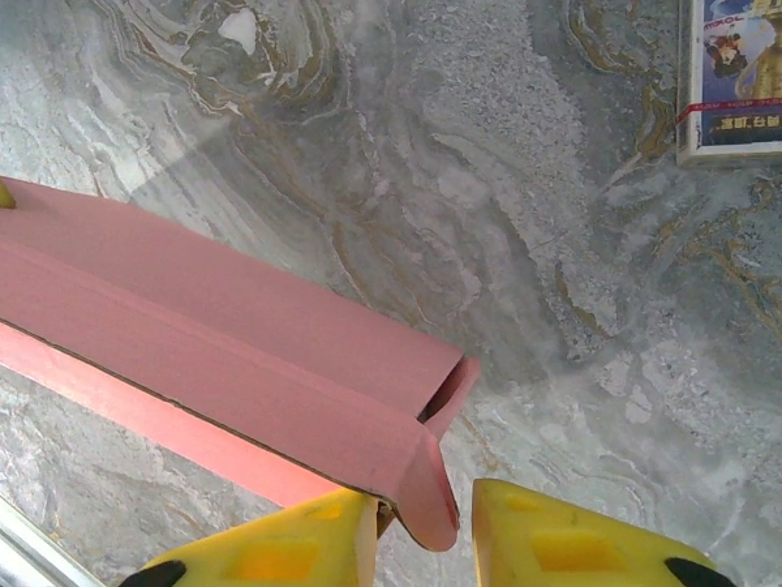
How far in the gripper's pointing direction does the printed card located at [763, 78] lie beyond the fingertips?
Looks like 13.9 centimetres.
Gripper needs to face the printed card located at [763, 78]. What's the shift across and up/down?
I'd say 12.9 centimetres right and 7.1 centimetres up.
